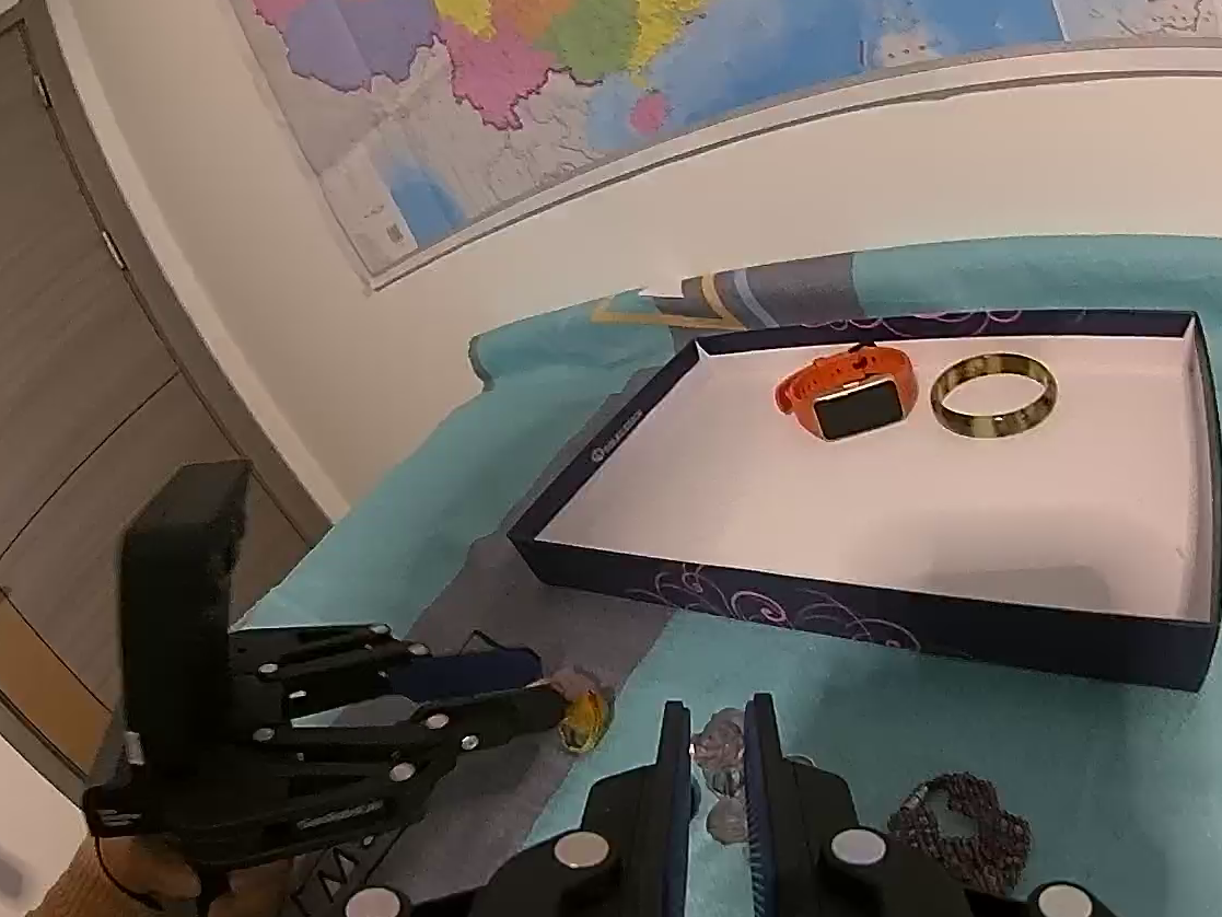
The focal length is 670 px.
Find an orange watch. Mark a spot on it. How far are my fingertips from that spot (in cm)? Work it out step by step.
Where the fingertips would meet: at (717, 740), depth ≈ 12.9 cm
Orange watch: at (862, 389), depth ≈ 30.2 cm
Ahead = object depth − fingertip depth = 30.2 − 12.9 = 17.3 cm
Right of the fingertips ≈ 6.9 cm
Down from the fingertips ≈ -11.5 cm
Distance = √(ahead² + right² + down²) = √(17.3² + 6.9² + (-11.5)²) = 21.9 cm
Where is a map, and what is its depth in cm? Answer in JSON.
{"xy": [558, 13], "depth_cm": 35.1}
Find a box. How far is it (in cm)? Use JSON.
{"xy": [1063, 546], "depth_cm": 21.9}
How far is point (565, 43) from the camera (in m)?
0.370
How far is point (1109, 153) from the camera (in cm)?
26.5
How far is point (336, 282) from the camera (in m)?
0.756
